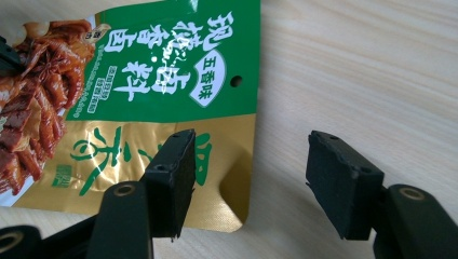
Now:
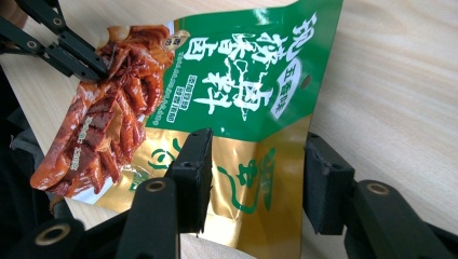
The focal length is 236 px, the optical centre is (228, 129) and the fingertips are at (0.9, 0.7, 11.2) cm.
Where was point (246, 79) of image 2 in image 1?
[163, 65]
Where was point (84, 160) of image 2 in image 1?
[1, 162]
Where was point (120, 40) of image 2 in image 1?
[38, 36]
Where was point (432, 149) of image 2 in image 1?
[321, 113]
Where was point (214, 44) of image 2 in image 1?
[133, 35]
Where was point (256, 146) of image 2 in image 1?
[175, 126]
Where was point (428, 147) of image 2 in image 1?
[318, 112]
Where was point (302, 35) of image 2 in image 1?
[219, 29]
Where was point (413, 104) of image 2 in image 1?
[306, 77]
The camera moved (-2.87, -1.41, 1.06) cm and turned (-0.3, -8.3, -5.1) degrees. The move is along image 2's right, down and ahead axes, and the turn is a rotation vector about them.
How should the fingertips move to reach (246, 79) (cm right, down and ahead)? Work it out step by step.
Same point in image 1: (163, 65)
Lens distortion: small
Corrected for the turn = (163, 65) rotated by (0.3, 8.3, 5.1) degrees = (204, 62)
Shift in x = 204 - 246 = -42 px
Pixels from centre = 204 - 228 = -24 px
Depth = (focal length * move right - pixels from centre * move ahead) / shift = (236 * (-2.87) - (-24) * 1.06) / (-42) = (-677.32 - (-25.44)) / (-42) = -651.88 / (-42) = 15.5 cm
Right of the camera = (x - centre x) * depth / focal length = (246 - 228) * 15.5 / 236 = 1.2 cm
Down from the camera = (y - centre y) * depth / focal length = (79 - 129) * 15.5 / 236 = -3.3 cm
From the fingertips = (right, down, depth) - fingertips = (1.2, -3.3, 15.5) - (0.9, 0.7, 11.2) = (0.3, -4.0, 4.3) cm
Between the fingers? no
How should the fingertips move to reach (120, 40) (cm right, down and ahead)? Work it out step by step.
Same point in image 1: (38, 36)
Lens distortion: small
Corrected for the turn = (38, 36) rotated by (0.3, 8.3, 5.1) degrees = (96, 30)
Shift in x = 96 - 120 = -24 px
Pixels from centre = 96 - 228 = -132 px
Depth = (focal length * move right - pixels from centre * move ahead) / shift = (236 * (-2.87) - (-132) * 1.06) / (-24) = (-677.32 - (-139.92)) / (-24) = -537.4 / (-24) = 22.4 cm
Right of the camera ~ -10.4 cm
Down from the camera ~ -8.5 cm
From the fingertips = (right, down, depth) - fingertips = (-10.4, -8.5, 22.4) - (0.9, 0.7, 11.2) = (-11.3, -9.2, 11.2) cm
Between the fingers? no
